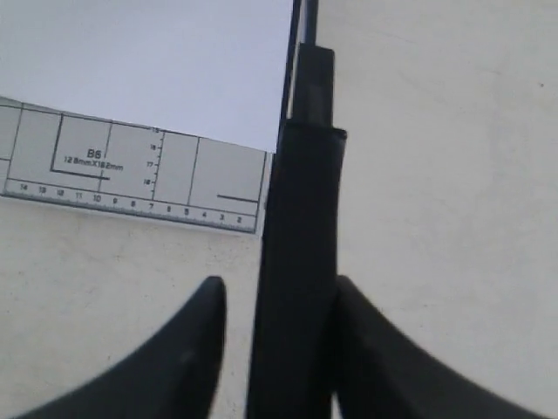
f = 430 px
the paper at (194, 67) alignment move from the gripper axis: left by 4.6 centimeters; up by 5.2 centimeters
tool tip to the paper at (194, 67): 17.3 centimeters
